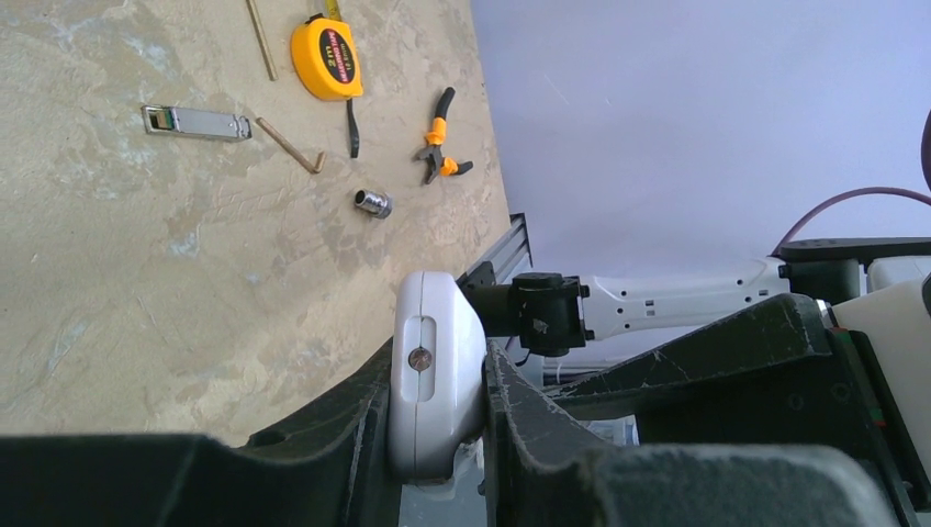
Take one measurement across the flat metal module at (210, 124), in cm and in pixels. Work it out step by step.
Real size ≈ 5.7 cm
Endpoints: (143, 117), (252, 129)
Apparent size = √((252 − 143)² + (129 − 117)²) = 110 px
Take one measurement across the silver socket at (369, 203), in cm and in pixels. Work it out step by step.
Real size ≈ 3.3 cm
Endpoints: (354, 199), (391, 210)
Apparent size = √((391 − 354)² + (210 − 199)²) = 39 px
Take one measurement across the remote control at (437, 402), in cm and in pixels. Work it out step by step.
Real size ≈ 4.6 cm
Endpoints: (433, 481), (445, 272)
Apparent size = √((445 − 433)² + (481 − 272)²) = 209 px
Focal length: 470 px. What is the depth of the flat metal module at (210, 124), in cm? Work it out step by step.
Depth = focal length × real size ÷ apparent size = 470 × 5.7 ÷ 110 = 24.4 cm
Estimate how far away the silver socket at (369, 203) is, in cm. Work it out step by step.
Depth = focal length × real size ÷ apparent size = 470 × 3.3 ÷ 39 = 39.8 cm
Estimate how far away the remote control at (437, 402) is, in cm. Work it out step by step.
Depth = focal length × real size ÷ apparent size = 470 × 4.6 ÷ 209 = 10.3 cm
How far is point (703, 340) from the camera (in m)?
0.162
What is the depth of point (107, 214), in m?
0.218
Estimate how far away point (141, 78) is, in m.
0.238
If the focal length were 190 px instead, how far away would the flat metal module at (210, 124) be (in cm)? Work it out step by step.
Depth = focal length × real size ÷ apparent size = 190 × 5.7 ÷ 110 = 9.8 cm
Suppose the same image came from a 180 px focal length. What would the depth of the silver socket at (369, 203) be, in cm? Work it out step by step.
Depth = focal length × real size ÷ apparent size = 180 × 3.3 ÷ 39 = 15.2 cm
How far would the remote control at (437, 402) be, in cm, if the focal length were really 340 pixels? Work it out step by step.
Depth = focal length × real size ÷ apparent size = 340 × 4.6 ÷ 209 = 7.5 cm
